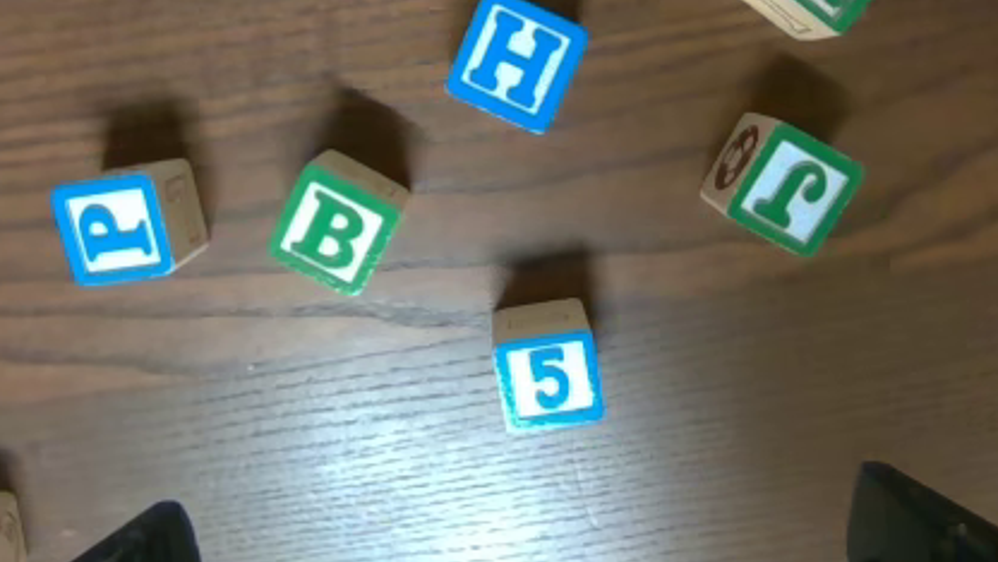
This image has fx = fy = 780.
Panning which way, right or left, would carry the green block near 339,226 out of view before it ever reaches the centre?
A. left
B. right
Answer: B
Which direction, left or right, do you sweep the cube near 130,219 to get it closer to the gripper, as the camera sees it?
A. left
B. right
Answer: B
Which half of the photo, right or left, would you crop off to keep the cube near 130,219?
A. right
B. left
Answer: A
